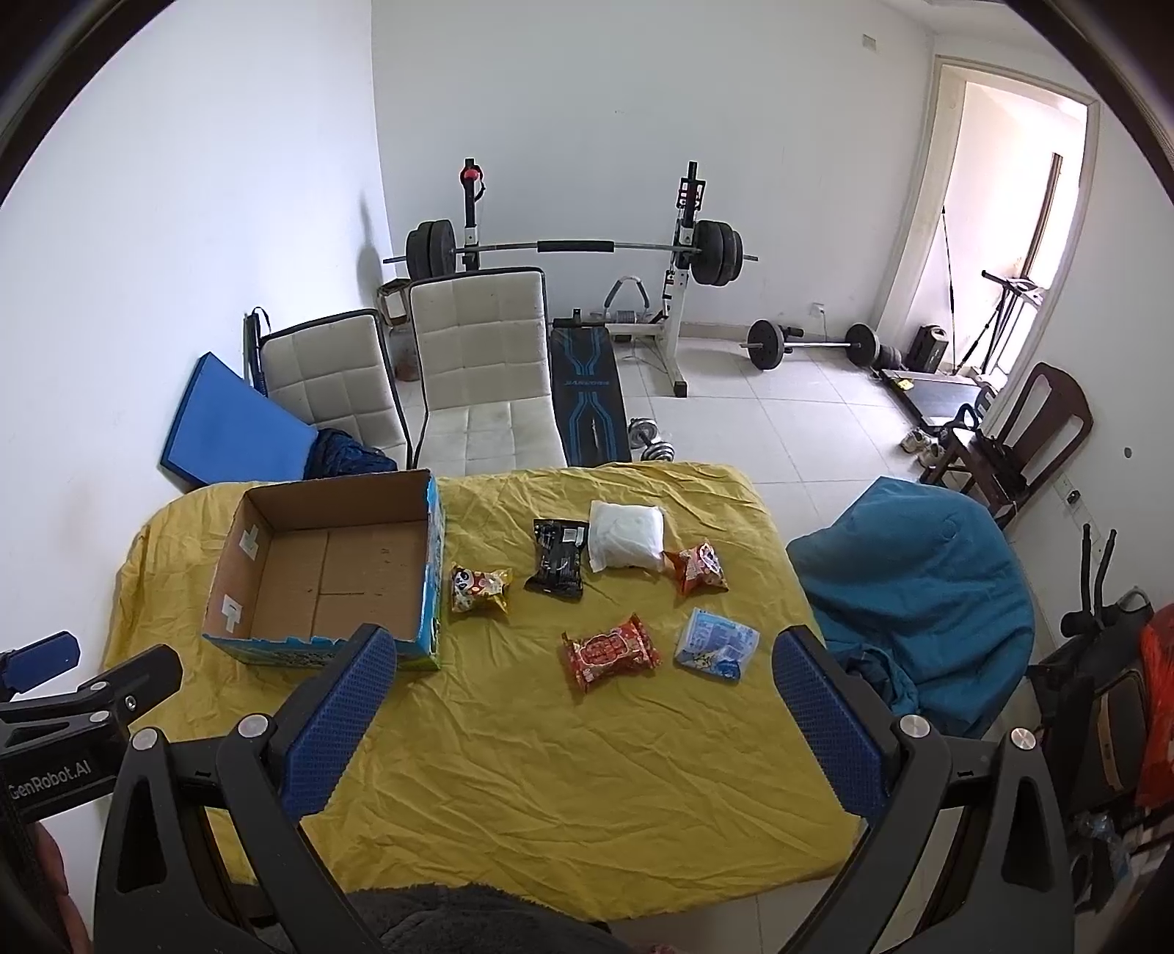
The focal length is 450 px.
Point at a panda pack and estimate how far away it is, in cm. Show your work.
Pixel: (478, 588)
Edge pixels: (451, 589), (505, 589)
Size in the image = 505 - 451 = 54 px
True size ≈ 7.4 cm
Depth = focal length * true size / size in the image = 450 * 7.4 / 54 = 61.7 cm
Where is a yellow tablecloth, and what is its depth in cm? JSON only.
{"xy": [558, 763], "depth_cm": 46.4}
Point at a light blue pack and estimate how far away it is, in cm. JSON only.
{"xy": [715, 644], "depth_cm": 53.6}
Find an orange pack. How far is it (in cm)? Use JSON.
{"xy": [697, 567], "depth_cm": 60.5}
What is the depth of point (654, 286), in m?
2.191
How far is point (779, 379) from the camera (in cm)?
226.4
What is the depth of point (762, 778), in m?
0.442
